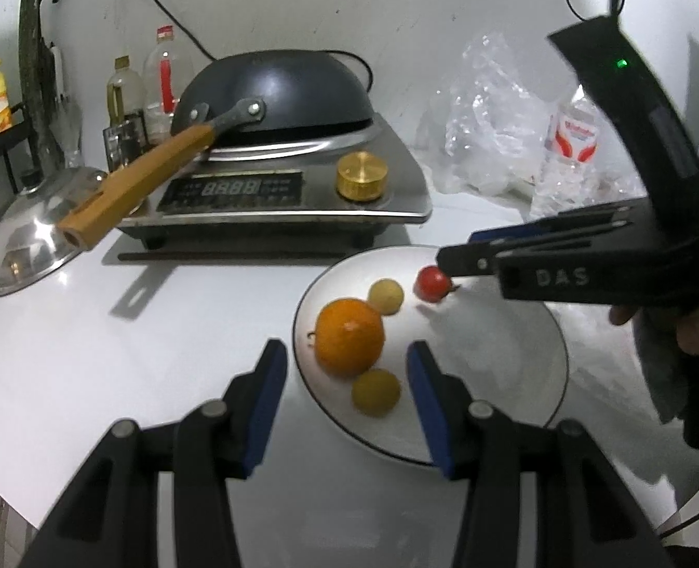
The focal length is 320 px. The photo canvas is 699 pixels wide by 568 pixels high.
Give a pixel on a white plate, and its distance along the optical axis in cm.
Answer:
(508, 350), 20.2 cm

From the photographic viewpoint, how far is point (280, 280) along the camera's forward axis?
266 mm

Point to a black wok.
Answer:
(274, 90)

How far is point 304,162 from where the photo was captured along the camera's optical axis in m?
0.271

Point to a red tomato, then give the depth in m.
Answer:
(432, 285), 0.227 m

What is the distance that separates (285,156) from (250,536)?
29.3cm

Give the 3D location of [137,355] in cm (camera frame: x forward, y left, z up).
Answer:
(19.2, 15.5, -5.5)

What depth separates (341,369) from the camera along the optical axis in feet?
0.541

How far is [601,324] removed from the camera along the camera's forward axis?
0.694ft

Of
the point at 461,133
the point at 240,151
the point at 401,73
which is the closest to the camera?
the point at 240,151

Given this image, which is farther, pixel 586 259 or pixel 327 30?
pixel 327 30

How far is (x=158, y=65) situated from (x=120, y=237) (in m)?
0.329

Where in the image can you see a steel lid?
[30, 241]

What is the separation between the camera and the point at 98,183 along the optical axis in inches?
14.70

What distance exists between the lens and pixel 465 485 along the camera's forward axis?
0.449 feet

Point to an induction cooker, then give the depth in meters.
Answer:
(274, 194), 0.240 meters

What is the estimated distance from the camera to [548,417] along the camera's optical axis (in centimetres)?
13.5

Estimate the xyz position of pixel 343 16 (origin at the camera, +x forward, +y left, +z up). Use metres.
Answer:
(0.447, 0.009, 0.505)

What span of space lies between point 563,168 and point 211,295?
38.4cm

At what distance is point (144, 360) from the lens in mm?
190

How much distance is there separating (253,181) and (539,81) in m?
0.654

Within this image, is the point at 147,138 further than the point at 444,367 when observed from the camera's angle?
Yes
